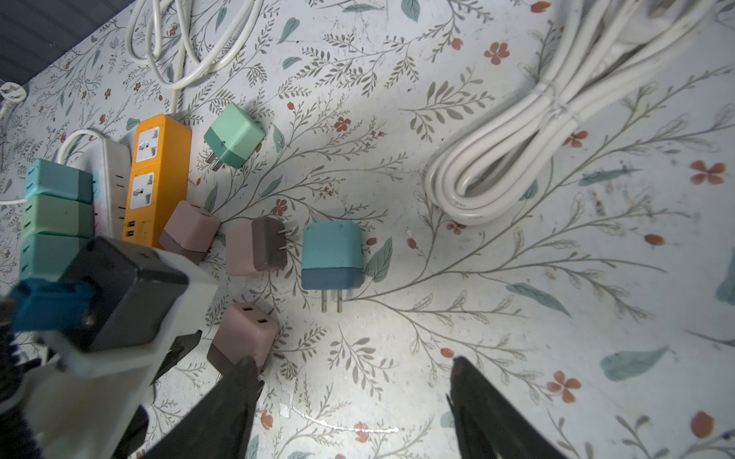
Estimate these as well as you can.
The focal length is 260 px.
Q1. Which way should the orange power strip at 159,169 slide to get farther from the centre of the photo, right or left?
[A] right
[B] left
A1. B

Q2. After releasing the white power strip at 103,160, which way in the camera image should the wrist move to get to the pink cube-shaped plastic plug at 249,329, right or left?
[A] left
[B] right
A2. B

Q3. Suppose the white power strip at 103,160 gets towed away from the pink cube-shaped plastic plug at 249,329. Which side of the white power strip at 103,160 is at the front, left or right?
[A] right
[B] left
A3. B

Q4. Sweeping upward from the bottom border of the picture, would the pink cube-shaped plastic plug at 249,329 be reached after the white power strip at 103,160?
[A] no
[B] yes
A4. A

Q5. To get the orange power strip at 159,169 more centred, should the arm rotate the camera a bit left?
[A] no
[B] yes
A5. B

Q6. From the camera's perspective, should a hand pushing the teal cube-shaped plastic plug at 233,136 sideways toward the gripper start on its left or right side?
[A] right
[B] left
A6. B

